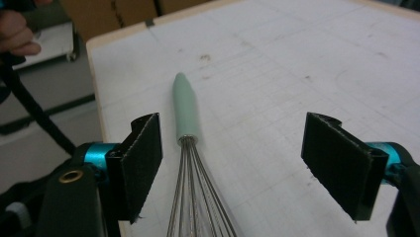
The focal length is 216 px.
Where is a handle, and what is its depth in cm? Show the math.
Position in the image: (186, 111)
Edge pixels: (173, 108), (196, 105)
Size in the image = √((196 − 173)² + (108 − 105)²) = 23 px
True size ≈ 2.6 cm
Distance = focal length × true size / size in the image = 216 × 2.6 / 23 = 24.4 cm
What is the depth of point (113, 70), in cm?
35.1
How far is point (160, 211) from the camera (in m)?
0.184
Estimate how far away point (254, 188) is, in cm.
18.8
